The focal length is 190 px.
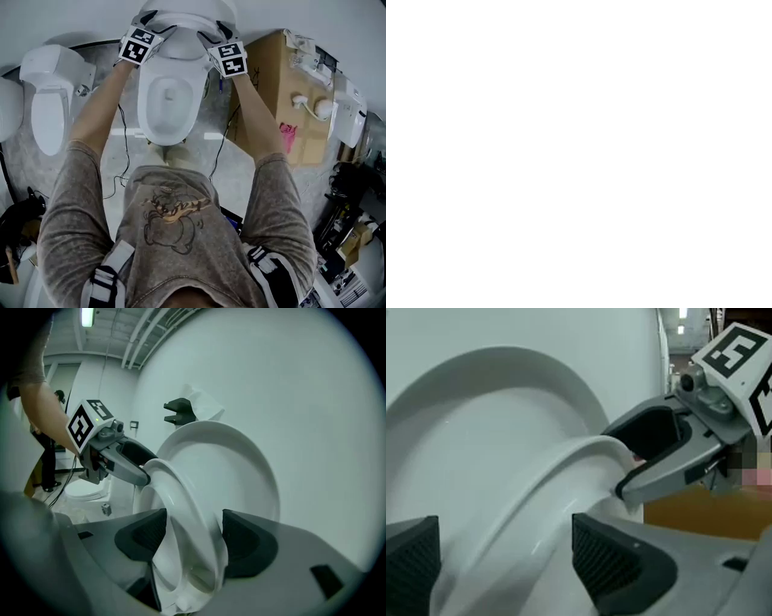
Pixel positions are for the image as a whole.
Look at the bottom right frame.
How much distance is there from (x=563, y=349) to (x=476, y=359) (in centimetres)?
47.2

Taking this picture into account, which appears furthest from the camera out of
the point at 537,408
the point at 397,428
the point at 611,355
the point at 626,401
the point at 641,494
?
the point at 626,401

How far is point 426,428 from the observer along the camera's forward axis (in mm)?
111

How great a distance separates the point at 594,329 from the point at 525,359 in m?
0.677

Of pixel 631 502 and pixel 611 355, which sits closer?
pixel 631 502

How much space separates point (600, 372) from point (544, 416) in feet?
2.125

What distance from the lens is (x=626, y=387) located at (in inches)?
45.00

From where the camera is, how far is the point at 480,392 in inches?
5.91

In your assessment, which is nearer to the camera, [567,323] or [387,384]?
[387,384]

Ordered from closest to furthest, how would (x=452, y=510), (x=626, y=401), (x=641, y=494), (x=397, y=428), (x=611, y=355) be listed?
(x=397, y=428)
(x=452, y=510)
(x=641, y=494)
(x=611, y=355)
(x=626, y=401)

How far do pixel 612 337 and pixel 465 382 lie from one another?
0.972 m

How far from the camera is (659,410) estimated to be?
0.720 ft

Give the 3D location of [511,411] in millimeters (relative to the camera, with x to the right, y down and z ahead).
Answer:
(-69, -53, 185)

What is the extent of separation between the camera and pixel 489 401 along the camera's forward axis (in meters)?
0.160

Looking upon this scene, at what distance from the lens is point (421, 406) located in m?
0.100

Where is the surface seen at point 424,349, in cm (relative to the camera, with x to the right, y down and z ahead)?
(-22.4, -16.9, 18.4)

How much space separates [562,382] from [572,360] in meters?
0.406

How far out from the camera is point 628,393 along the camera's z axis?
1.198 meters

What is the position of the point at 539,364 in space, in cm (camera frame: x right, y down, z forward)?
(-3.9, -10.8, 18.9)

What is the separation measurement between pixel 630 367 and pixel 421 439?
1.328 m

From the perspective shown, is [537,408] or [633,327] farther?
[633,327]

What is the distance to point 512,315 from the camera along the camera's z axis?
1.053ft

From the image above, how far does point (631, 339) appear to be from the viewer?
1193 millimetres
